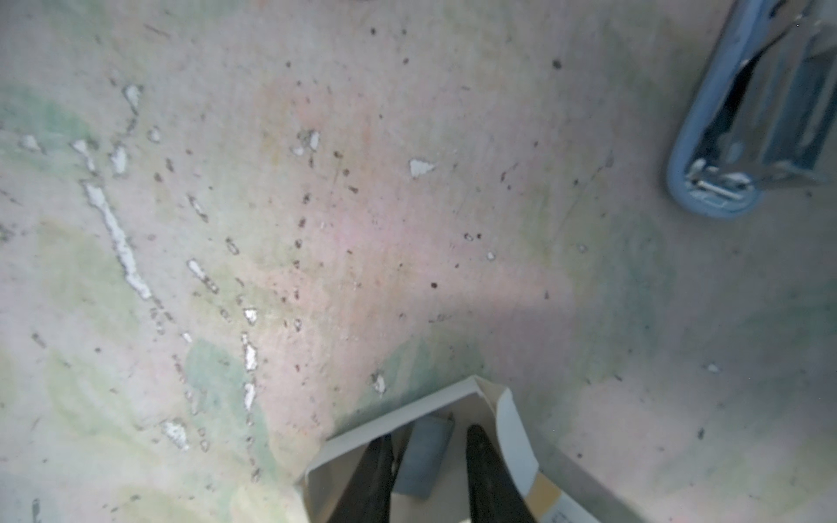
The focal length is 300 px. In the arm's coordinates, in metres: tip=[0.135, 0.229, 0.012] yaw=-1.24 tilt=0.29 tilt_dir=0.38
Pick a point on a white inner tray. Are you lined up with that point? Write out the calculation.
White inner tray: pixel (410, 414)
Spot straight below the gripper: (421, 442)
Offset right in the picture ≈ -0.004 m
Offset up in the picture ≈ 0.010 m
Picture right, in the arm's axes = (cos(yaw), sin(yaw)) = (cos(-1.24), sin(-1.24)) = (0.325, -0.946)
Picture up, in the arm's axes = (-sin(yaw), cos(yaw)) = (0.946, 0.325)
Move = offset right × picture right + offset up × picture up = -0.004 × (0.325, -0.946) + 0.010 × (0.946, 0.325) = (0.008, 0.007) m
New position = tip + move = (0.135, 0.229) + (0.008, 0.007) = (0.143, 0.236) m
Distance to move = √(0.008² + 0.007²) = 0.011 m
Lined up (within 0.02 m)? 0.011 < 0.02, so yes
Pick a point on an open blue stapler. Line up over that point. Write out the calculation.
Open blue stapler: pixel (720, 185)
Spot straight below the gripper: (421, 442)
Offset right in the picture ≈ 0.081 m
Offset up in the picture ≈ 0.075 m
Picture right, in the arm's axes = (cos(yaw), sin(yaw)) = (cos(-1.24), sin(-1.24)) = (0.325, -0.946)
Picture up, in the arm's axes = (-sin(yaw), cos(yaw)) = (0.946, 0.325)
Move = offset right × picture right + offset up × picture up = 0.081 × (0.325, -0.946) + 0.075 × (0.946, 0.325) = (0.097, -0.052) m
New position = tip + move = (0.135, 0.229) + (0.097, -0.052) = (0.232, 0.177) m
Distance to move = √(0.097² + (-0.052)²) = 0.110 m
Lined up to begin with (within 0.02 m)? 0.110 ≥ 0.02, so no
